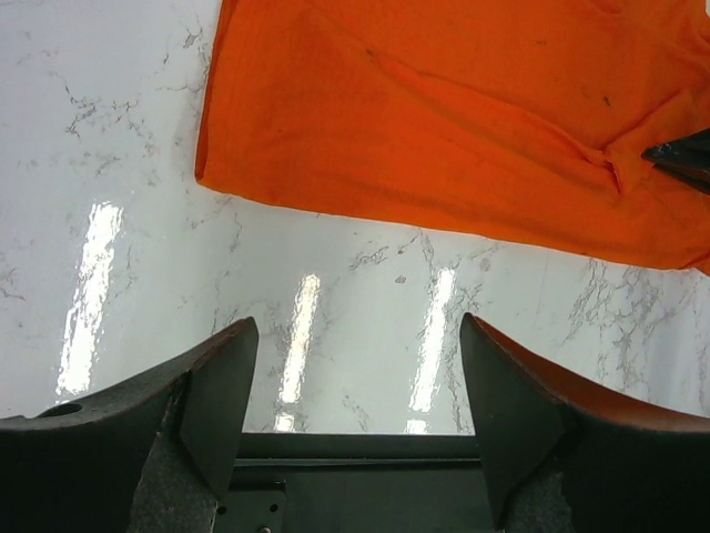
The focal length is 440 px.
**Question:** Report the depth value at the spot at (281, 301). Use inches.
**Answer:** 13.4 inches

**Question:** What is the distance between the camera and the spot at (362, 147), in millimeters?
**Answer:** 351 millimeters

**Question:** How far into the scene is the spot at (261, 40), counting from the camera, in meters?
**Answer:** 0.309 meters

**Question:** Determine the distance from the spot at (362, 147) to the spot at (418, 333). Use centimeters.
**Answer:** 17.1 centimeters

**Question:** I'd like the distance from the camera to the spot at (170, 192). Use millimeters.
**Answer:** 302 millimeters

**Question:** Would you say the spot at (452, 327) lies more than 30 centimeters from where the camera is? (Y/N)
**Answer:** Y

